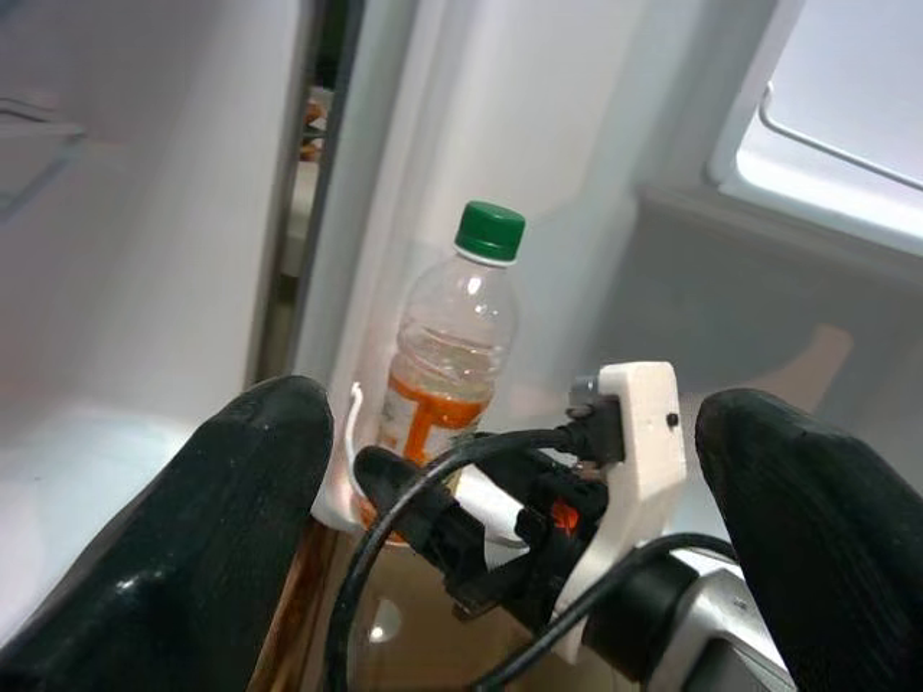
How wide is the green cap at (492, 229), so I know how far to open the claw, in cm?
The width of the green cap at (492, 229) is 2.8 cm.
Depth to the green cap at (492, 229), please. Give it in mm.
From where the picture was taken, the green cap at (492, 229) is about 269 mm away.
